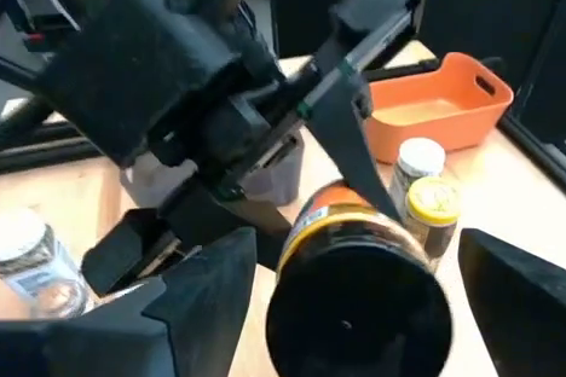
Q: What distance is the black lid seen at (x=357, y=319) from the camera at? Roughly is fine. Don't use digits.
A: Nine centimetres
